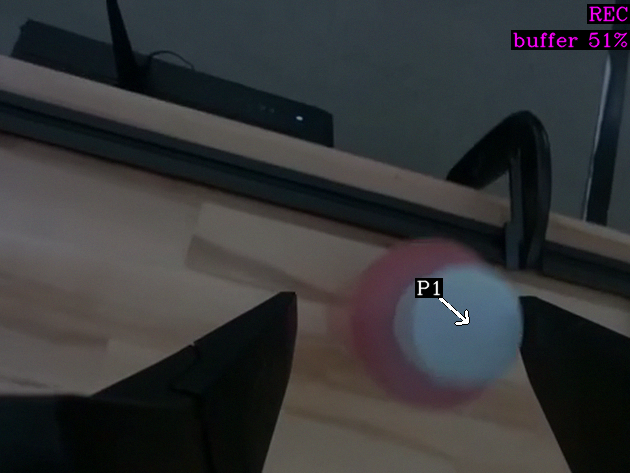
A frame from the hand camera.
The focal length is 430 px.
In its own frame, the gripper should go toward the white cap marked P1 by 1.4 centimeters right and 0.2 centimeters down.
